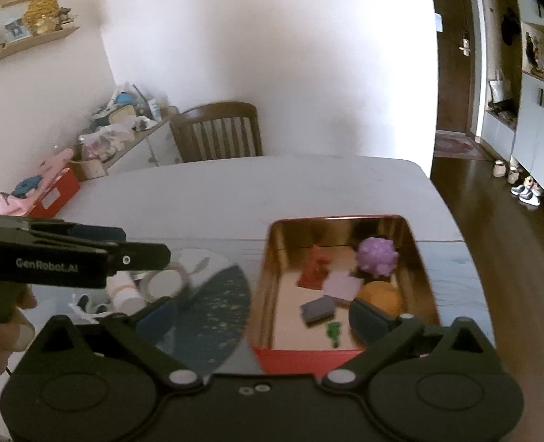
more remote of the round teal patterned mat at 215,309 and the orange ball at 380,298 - The round teal patterned mat.
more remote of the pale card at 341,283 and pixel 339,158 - Pixel 339,158.
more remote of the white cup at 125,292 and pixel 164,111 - Pixel 164,111.
